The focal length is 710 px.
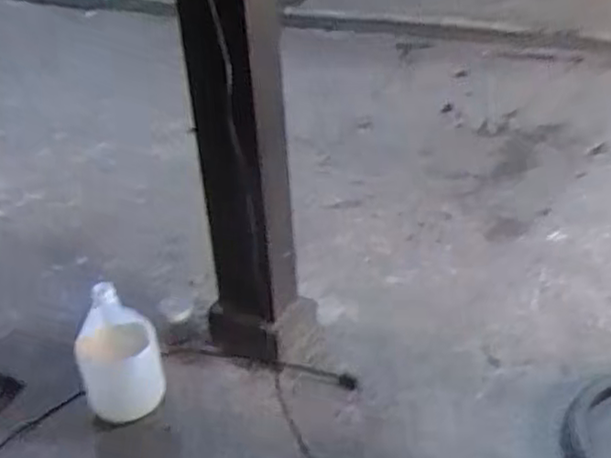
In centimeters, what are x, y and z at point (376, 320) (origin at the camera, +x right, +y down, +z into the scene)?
(18.6, 23.7, 182.6)

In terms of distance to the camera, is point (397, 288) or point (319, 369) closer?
point (319, 369)

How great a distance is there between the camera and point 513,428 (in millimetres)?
1417

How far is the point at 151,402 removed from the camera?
5.114 feet

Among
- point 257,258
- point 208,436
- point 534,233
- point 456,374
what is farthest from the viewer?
point 534,233

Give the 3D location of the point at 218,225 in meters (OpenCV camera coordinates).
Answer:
(-0.234, -0.009, 1.911)

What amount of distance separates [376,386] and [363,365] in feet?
0.232

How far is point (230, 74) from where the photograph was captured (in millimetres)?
1542

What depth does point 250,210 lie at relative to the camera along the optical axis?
1.777 m

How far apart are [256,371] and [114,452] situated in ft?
1.191

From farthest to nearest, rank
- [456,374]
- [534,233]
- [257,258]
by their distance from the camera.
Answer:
[534,233]
[257,258]
[456,374]

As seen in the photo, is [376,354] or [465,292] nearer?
[376,354]

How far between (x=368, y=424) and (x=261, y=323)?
0.366 m

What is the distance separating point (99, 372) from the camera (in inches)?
62.21

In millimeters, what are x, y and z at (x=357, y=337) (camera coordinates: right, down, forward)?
(130, 270, 1753)

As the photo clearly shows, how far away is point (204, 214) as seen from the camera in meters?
1.936

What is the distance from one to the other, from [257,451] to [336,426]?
0.568 feet

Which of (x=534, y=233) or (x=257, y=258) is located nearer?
(x=257, y=258)

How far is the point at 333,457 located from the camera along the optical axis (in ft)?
4.578

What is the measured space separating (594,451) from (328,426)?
0.523 m

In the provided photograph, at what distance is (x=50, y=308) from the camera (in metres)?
2.117

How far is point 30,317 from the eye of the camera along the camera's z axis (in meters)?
2.141

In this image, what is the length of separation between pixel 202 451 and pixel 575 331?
96.4 cm
